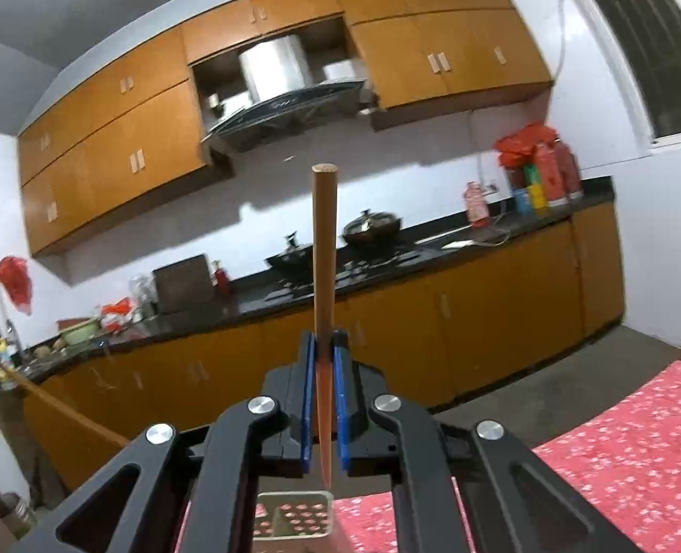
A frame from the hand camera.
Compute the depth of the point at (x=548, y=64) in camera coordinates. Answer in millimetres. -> around 1373 mm
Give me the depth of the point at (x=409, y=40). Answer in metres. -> around 1.388 m
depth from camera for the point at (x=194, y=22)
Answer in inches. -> around 53.2 in
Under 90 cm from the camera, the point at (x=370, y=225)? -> no
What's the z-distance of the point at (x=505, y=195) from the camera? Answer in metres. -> around 1.862 m
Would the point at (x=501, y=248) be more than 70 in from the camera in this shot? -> no
